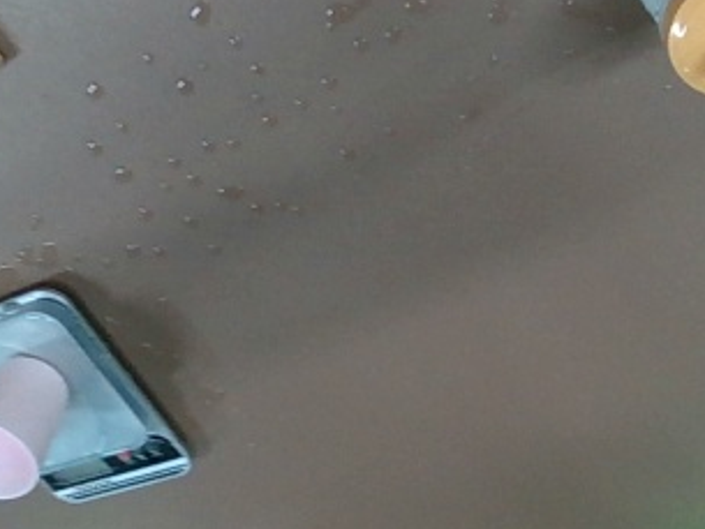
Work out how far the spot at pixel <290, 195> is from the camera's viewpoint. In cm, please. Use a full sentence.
Relative to the camera, the spot at pixel <290, 195> sits at a depth of 62 cm.
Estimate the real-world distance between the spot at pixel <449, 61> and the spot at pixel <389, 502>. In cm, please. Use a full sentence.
distance from the spot at pixel <449, 61> to the spot at pixel <389, 502> is roughly 41 cm
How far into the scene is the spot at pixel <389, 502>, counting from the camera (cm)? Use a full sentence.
From where the picture was taken, the spot at pixel <389, 502> is about 78 cm away.
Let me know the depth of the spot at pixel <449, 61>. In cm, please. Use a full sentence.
From the lens, the spot at pixel <449, 61> is about 54 cm away.
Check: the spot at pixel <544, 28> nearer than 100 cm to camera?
Yes.
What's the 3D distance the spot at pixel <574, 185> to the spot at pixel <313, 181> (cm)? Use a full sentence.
In the real scene, the spot at pixel <574, 185> and the spot at pixel <313, 181> are separated by 17 cm, point to point.
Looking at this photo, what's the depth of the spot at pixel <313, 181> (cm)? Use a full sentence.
The z-distance from the camera to the spot at pixel <313, 181> is 61 cm.
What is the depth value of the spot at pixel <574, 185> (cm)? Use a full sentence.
The spot at pixel <574, 185> is at a depth of 58 cm.
